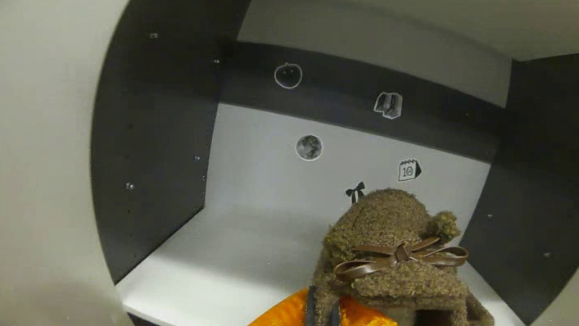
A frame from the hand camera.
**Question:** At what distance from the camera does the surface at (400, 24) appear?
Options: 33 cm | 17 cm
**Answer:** 33 cm

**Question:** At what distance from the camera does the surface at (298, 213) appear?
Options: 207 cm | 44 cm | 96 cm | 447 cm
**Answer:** 44 cm

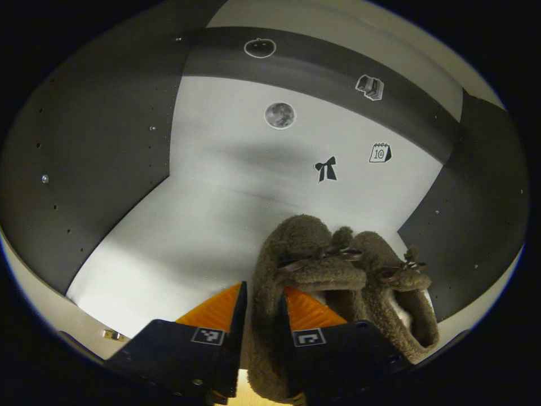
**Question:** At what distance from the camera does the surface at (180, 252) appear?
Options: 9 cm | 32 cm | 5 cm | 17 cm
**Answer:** 17 cm

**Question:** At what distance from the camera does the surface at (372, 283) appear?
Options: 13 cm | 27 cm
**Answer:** 13 cm

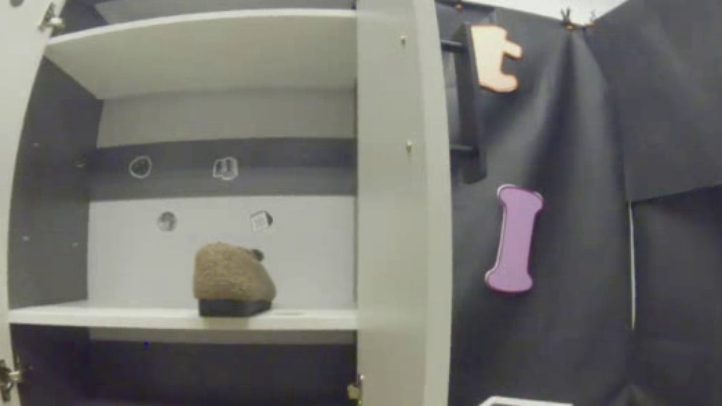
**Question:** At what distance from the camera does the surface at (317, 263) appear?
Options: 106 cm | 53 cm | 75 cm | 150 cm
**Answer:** 75 cm

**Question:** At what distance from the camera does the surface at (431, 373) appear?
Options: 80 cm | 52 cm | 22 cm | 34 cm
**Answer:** 22 cm

